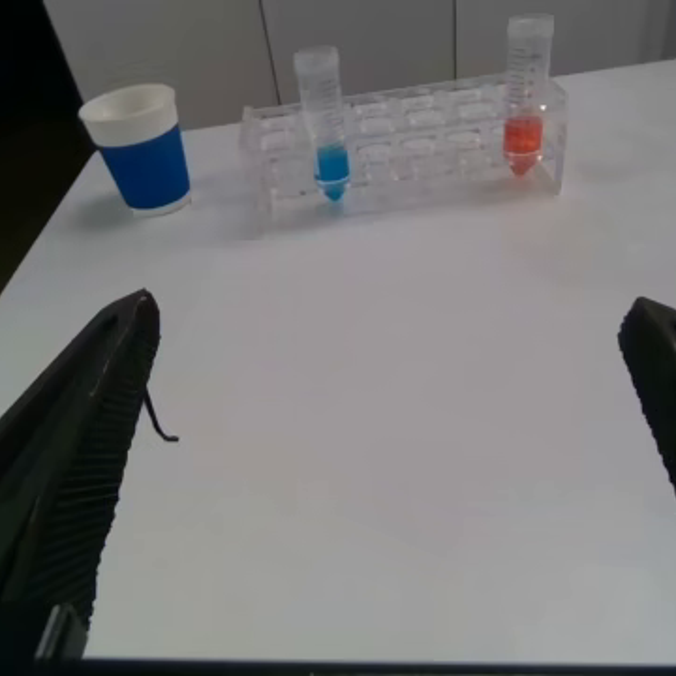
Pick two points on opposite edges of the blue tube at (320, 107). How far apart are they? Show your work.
Actual size ≈ 11.1 cm
Opposite edges: (314, 47), (331, 202)
Apparent size = √((331 - 314)² + (202 - 47)²) = 156 px
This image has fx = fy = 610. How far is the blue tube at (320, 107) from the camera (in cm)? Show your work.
Depth = focal length · actual size / apparent size = 610 · 11.1 / 156 = 43.4 cm
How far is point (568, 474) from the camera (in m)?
0.281
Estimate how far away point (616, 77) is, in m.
0.619
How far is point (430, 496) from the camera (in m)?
0.282
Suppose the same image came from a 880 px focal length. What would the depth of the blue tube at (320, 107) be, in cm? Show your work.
Depth = focal length · actual size / apparent size = 880 · 11.1 / 156 = 62.6 cm
